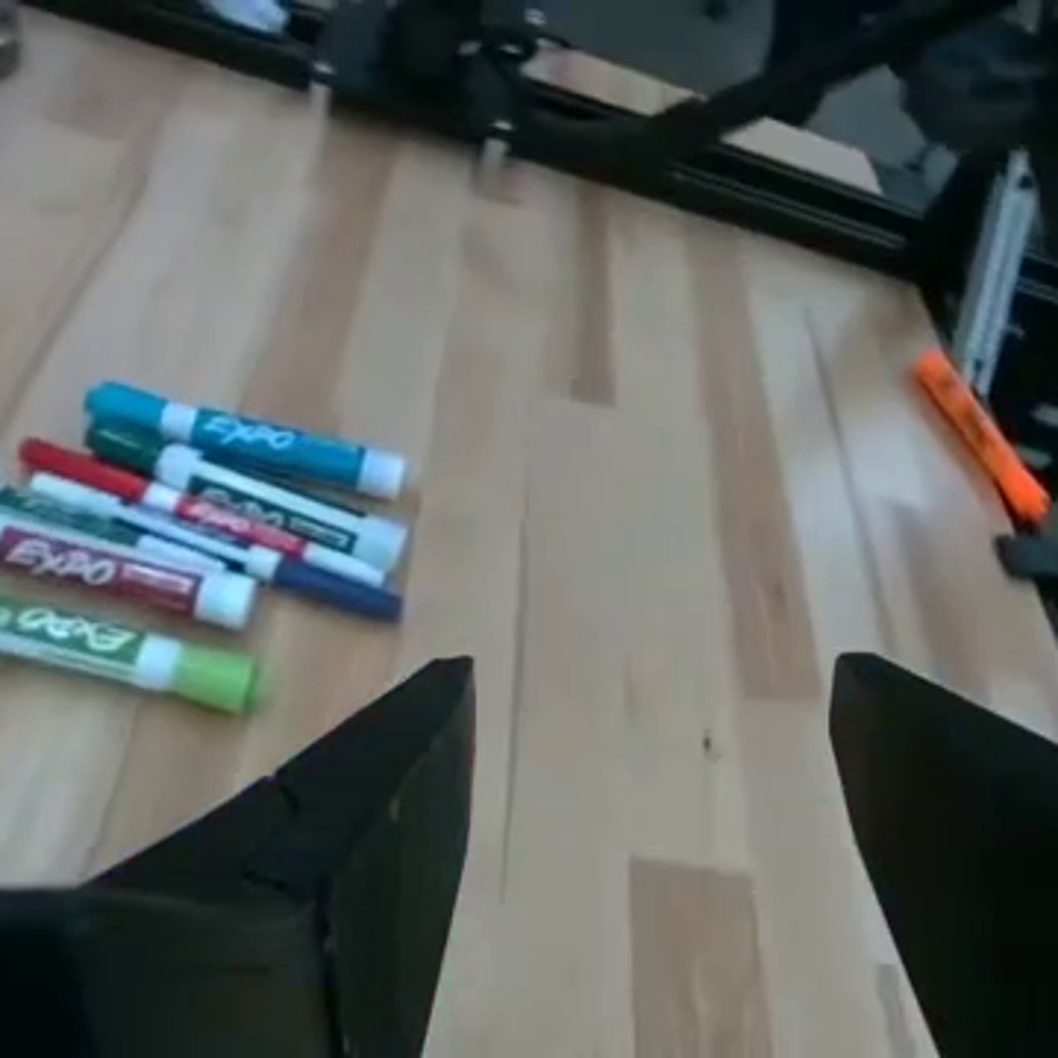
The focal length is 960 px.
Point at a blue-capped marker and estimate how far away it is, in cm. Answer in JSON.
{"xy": [254, 442], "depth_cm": 36.4}
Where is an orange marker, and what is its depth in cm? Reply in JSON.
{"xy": [944, 386], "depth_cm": 57.1}
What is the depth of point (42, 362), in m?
0.375
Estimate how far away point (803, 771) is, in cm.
37.0
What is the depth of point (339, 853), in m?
0.063
